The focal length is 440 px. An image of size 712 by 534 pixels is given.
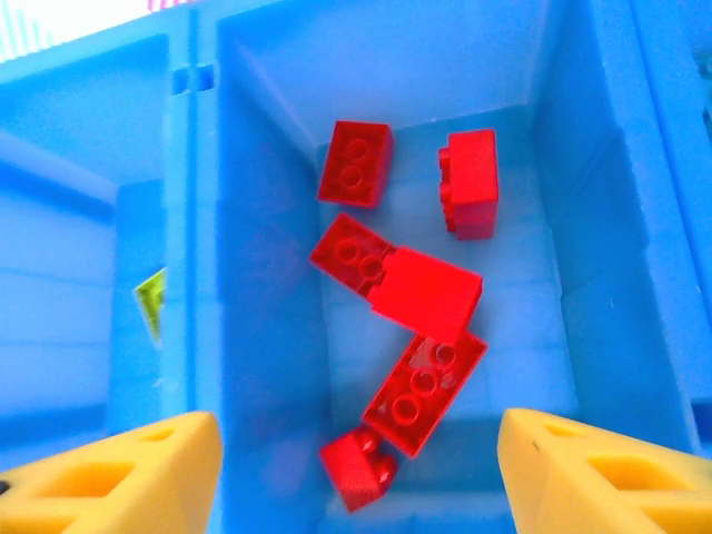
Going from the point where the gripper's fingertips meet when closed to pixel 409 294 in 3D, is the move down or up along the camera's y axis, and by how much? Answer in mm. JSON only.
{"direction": "up", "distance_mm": 24}

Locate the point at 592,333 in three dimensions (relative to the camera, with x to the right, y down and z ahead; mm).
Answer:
(99, 26, 178)

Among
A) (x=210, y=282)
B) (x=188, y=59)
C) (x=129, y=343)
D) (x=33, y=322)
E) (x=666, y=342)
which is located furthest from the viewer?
(x=129, y=343)

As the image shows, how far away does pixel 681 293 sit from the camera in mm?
115

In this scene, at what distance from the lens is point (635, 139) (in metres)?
0.12

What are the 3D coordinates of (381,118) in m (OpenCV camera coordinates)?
(0.017, -0.085, 0.248)

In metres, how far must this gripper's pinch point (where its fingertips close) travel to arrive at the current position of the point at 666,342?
0.09

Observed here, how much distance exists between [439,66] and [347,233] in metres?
0.09

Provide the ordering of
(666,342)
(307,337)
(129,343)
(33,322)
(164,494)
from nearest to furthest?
(164,494)
(666,342)
(307,337)
(33,322)
(129,343)

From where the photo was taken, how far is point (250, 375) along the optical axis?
16.3cm

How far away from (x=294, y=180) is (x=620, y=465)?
0.638 ft

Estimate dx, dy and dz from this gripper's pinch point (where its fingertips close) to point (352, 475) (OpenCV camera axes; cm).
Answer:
(-0.1, 6.1, 10.9)

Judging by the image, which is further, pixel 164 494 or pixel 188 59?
pixel 188 59

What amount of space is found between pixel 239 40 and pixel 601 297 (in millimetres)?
178

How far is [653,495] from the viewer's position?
58 mm

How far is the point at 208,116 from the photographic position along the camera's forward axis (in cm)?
16.6

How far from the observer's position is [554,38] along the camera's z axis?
6.83 inches

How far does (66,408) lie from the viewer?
0.25 meters

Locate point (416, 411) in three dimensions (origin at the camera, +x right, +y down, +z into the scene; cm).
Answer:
(3.2, 6.9, 21.0)

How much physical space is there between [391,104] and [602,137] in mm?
121

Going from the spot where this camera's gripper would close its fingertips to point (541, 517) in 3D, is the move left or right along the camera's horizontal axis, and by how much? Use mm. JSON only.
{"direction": "right", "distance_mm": 31}

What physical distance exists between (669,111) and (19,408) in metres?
0.31

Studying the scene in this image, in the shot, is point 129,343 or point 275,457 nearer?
point 275,457

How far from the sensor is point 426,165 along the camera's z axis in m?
0.25

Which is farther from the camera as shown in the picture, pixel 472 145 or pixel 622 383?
pixel 472 145

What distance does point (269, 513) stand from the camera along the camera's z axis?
163 mm

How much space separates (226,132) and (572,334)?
0.589 feet
